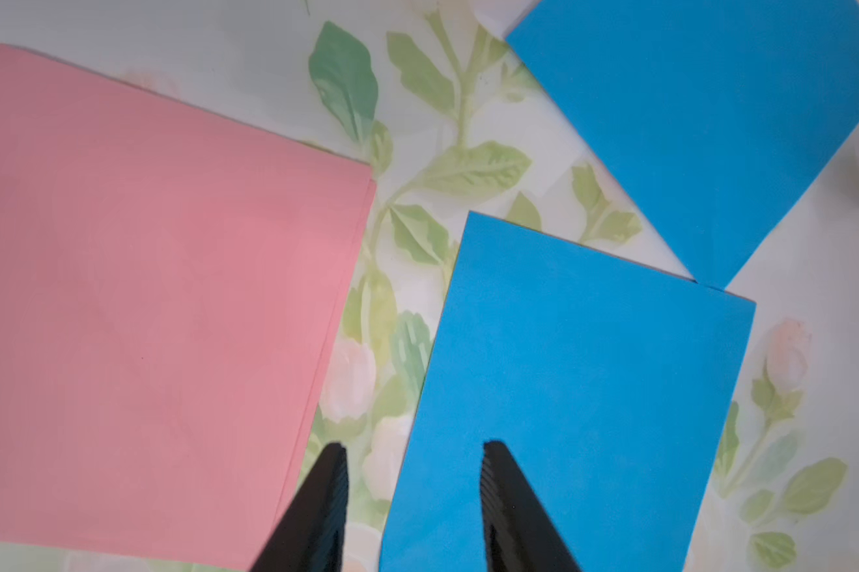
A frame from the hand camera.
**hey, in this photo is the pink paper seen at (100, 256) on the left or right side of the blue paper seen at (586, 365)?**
left

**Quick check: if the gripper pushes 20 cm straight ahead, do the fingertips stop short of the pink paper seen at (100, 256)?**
no

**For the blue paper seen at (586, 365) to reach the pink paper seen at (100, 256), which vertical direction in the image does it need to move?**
up

